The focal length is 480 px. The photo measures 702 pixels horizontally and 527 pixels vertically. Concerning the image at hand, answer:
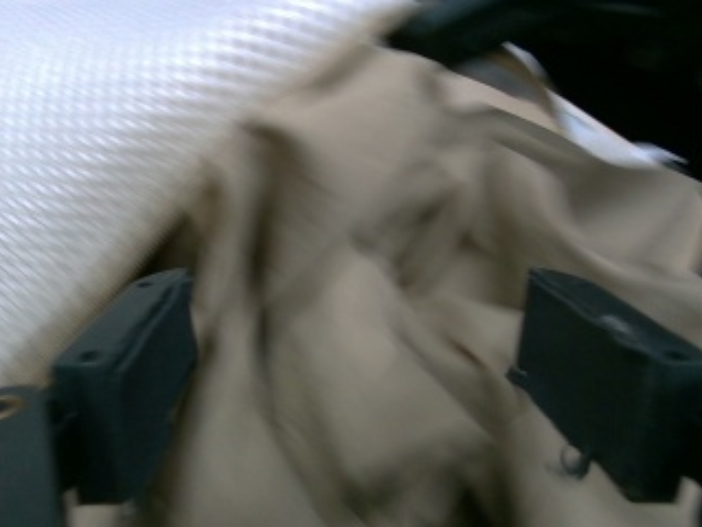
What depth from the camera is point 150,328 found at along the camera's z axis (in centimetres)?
7.7

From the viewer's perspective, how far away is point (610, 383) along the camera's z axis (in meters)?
0.073

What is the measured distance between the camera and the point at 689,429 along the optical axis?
0.067m

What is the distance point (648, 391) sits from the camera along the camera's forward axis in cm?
6.7

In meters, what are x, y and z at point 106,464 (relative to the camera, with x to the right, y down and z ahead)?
(-0.035, 0.029, 0.066)

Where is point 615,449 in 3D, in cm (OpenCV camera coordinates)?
(3.9, 2.7, 7.3)

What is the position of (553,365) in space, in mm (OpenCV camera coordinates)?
(35, 18, 85)

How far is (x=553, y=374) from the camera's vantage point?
0.085 meters

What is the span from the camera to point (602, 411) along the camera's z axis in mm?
75

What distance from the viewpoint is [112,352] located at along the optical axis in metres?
0.067

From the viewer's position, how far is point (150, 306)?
8.1 centimetres

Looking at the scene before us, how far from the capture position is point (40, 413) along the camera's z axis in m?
0.060

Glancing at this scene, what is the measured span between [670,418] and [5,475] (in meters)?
0.083
